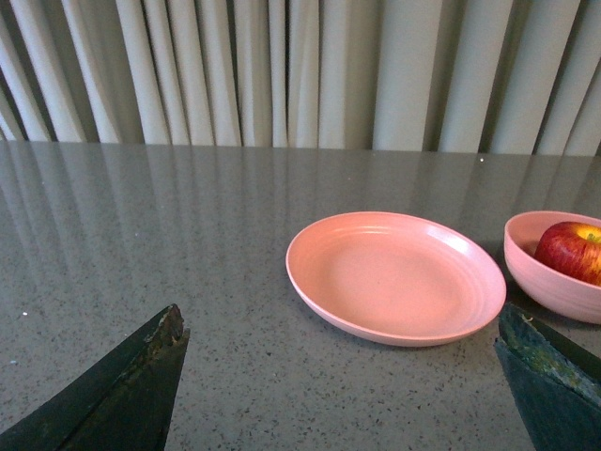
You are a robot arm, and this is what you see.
So how far away from us is the bowl at pixel <535, 276> in this picture (centimeters)? Answer: approximately 29.9 centimeters
At what distance from the camera does the plate at pixel <394, 276> appear (centimeters)? Answer: approximately 36.4 centimeters
Given the surface at <373, 20> and the surface at <293, 218>, return the one farther from the camera. Answer: the surface at <373, 20>
Please report the distance between the lens and the surface at <574, 45>. I need it in centimeters. Answer: approximately 62.9 centimeters
What is the depth value of the surface at <387, 217> (centimeters)? Answer: approximately 42.7 centimeters
Depth of the surface at <297, 71> from the viewer (centimeters)? Answer: approximately 65.6 centimeters
How far is the surface at <115, 211> from where the picture was taken (centimeters)? Answer: approximately 48.8 centimeters
What distance separates the surface at <274, 351> from the camera (centimeters)? Answer: approximately 28.4 centimeters
